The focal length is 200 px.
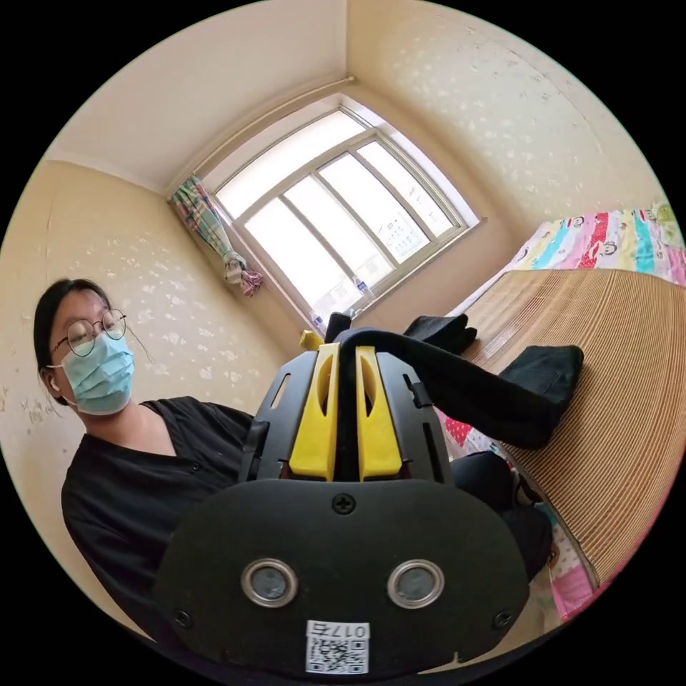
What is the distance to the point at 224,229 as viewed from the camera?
151.9 cm

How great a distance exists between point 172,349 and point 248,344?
0.645 meters

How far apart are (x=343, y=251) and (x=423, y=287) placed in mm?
820

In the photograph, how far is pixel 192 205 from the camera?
1.296 m

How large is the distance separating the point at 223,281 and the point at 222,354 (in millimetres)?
927

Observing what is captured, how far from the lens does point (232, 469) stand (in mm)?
363

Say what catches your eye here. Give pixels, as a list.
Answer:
- black pants [471, 393]
- person [136, 486]
- colourful patchwork sheet [607, 243]
- window [336, 214]

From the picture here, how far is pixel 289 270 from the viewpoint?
1.826m

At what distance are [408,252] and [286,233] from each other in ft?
3.985

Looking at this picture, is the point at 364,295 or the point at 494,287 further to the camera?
the point at 364,295

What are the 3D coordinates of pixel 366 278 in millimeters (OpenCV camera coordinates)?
(225, -687, 1824)

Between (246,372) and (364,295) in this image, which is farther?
(364,295)

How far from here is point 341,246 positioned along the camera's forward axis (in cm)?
176.7

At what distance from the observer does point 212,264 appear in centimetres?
156.1

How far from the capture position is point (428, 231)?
67.11 inches

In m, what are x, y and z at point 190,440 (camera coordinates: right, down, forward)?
(-0.362, 0.213, 0.366)

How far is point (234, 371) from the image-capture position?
3.573 ft

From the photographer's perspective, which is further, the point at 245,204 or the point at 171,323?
the point at 245,204
